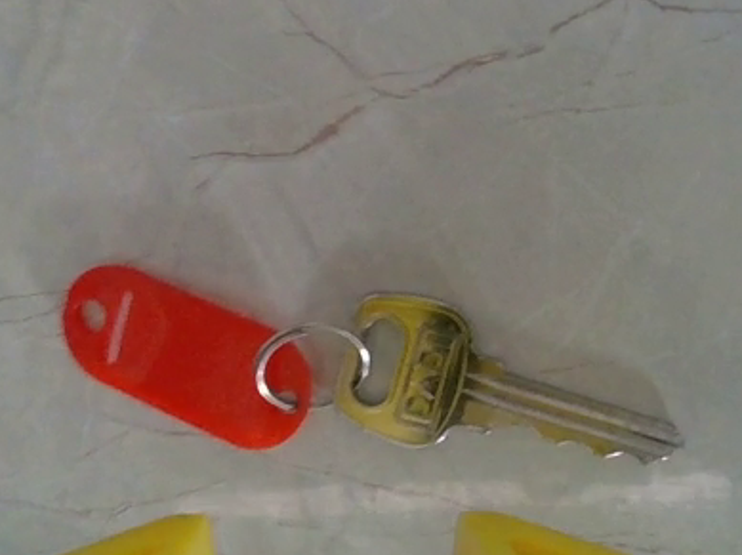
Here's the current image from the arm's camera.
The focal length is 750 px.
**Question:** Cutting a strip off one side of this photo to lose the red tag @ (157,342) but keep the key @ (449,386), which side should I cut, left or right?
**Answer:** Left.

**Question:** In a left-right mirrored copy of the photo, which side of the key @ (449,386) is the red tag @ (157,342) on, right or left?
**Answer:** Right.

